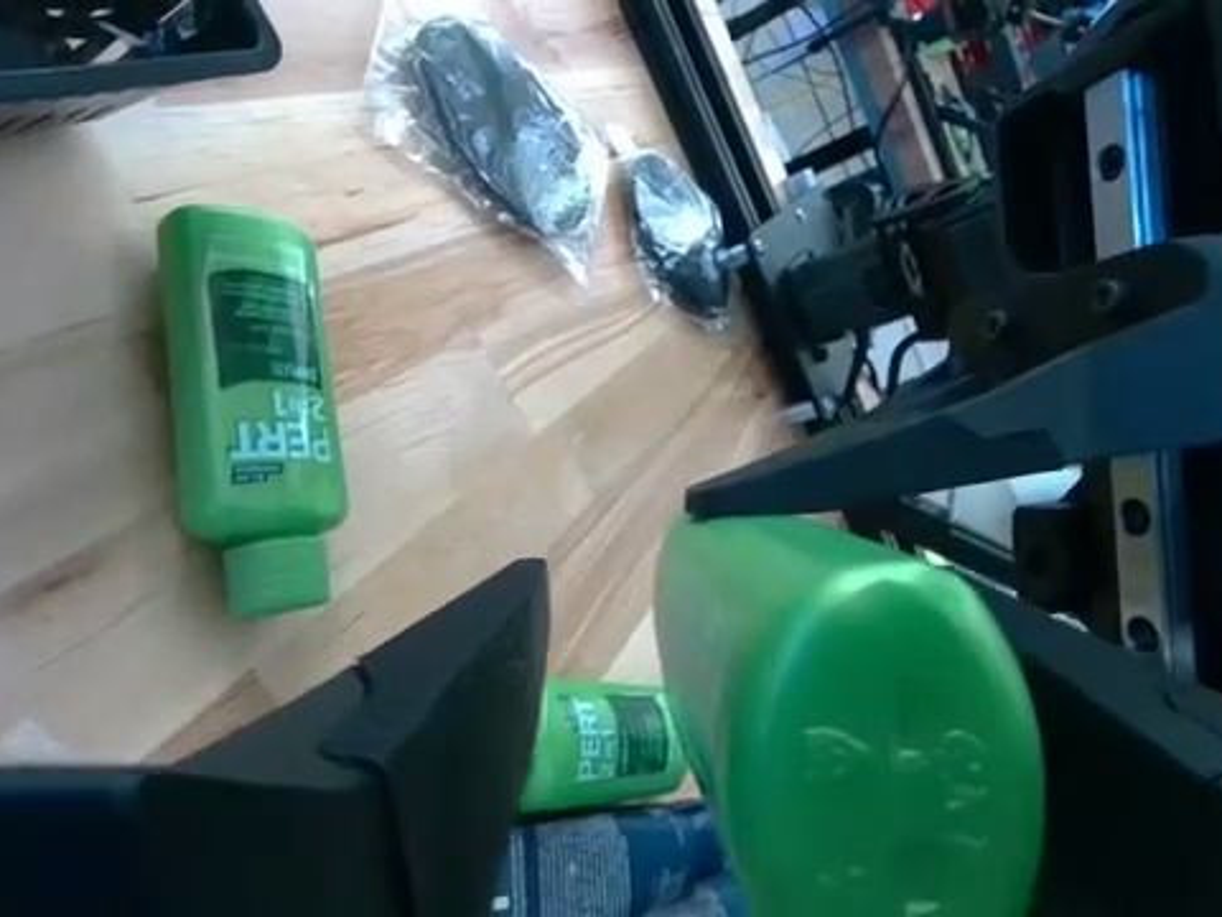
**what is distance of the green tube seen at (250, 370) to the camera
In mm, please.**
195 mm.

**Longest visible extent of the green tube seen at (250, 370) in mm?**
100 mm.

